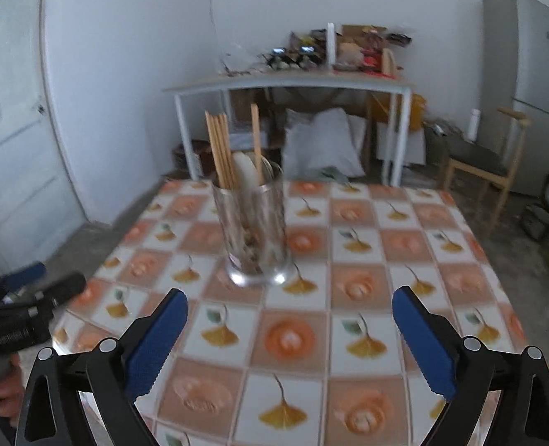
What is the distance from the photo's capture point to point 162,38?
1474 mm

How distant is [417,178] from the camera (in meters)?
1.517

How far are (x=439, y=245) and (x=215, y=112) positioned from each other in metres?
2.449

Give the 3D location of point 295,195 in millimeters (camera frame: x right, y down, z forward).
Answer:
(48, -64, 591)

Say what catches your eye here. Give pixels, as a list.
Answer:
- door [7, 148]

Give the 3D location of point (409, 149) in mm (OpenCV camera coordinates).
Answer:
(976, -538, 1625)

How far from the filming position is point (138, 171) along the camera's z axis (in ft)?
5.373

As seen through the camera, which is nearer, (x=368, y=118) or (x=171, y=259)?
(x=171, y=259)

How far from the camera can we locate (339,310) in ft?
1.105

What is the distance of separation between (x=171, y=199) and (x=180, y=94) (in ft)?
2.641

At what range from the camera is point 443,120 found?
1.618 m

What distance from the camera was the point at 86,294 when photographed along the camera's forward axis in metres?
0.377

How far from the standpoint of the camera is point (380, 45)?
1060mm

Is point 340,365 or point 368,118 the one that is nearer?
point 340,365

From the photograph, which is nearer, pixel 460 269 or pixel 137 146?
pixel 460 269

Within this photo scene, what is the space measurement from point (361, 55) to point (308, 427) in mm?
1819

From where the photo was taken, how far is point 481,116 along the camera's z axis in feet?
4.786

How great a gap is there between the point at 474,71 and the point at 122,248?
256.5 cm
